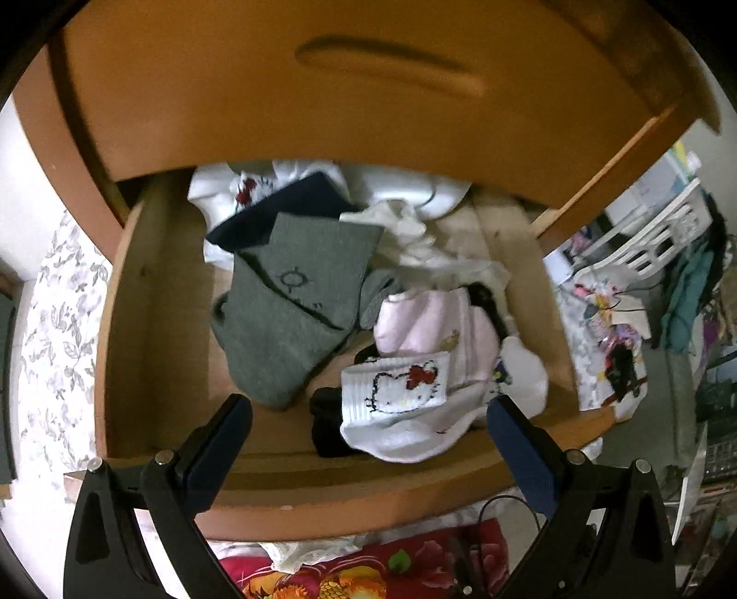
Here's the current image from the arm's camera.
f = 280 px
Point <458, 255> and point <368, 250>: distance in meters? 0.160
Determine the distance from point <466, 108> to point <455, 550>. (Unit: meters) 0.443
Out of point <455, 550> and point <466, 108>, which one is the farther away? point <455, 550>
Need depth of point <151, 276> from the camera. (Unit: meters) 0.179
